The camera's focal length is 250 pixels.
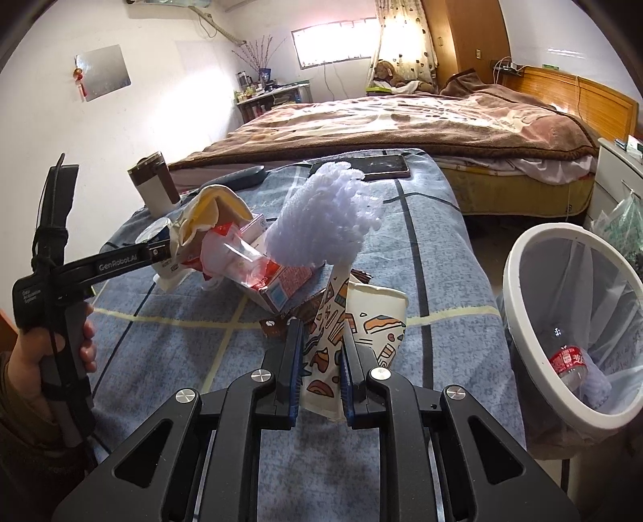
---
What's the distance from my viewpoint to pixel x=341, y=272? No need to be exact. 11cm
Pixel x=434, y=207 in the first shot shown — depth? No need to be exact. 24cm
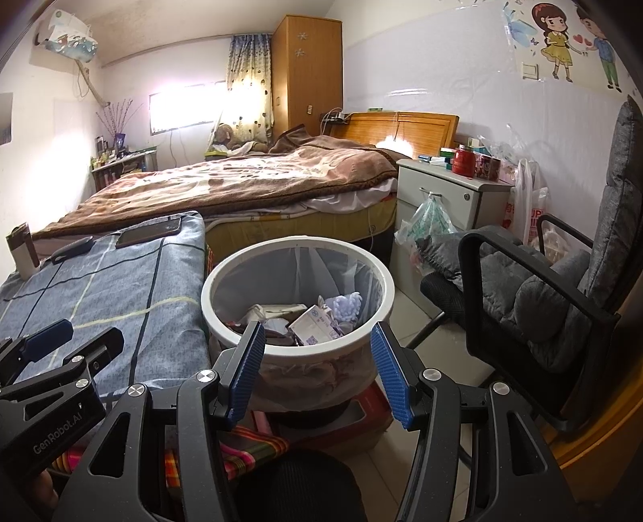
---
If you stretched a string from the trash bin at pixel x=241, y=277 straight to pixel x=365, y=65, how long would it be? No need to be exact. 213cm
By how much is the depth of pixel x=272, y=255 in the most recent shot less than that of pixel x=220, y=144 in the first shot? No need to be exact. 56cm
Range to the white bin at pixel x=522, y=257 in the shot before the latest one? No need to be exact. 17cm
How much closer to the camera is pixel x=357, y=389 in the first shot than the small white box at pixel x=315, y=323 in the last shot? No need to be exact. 17cm
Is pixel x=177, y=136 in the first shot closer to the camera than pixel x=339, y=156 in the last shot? no
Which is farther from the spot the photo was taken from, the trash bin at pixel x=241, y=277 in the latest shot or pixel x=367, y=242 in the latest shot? pixel x=367, y=242 in the latest shot
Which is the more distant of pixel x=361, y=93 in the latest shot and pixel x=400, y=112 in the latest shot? pixel x=361, y=93 in the latest shot
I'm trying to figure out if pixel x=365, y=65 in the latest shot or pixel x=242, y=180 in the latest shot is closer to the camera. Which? pixel x=242, y=180 in the latest shot
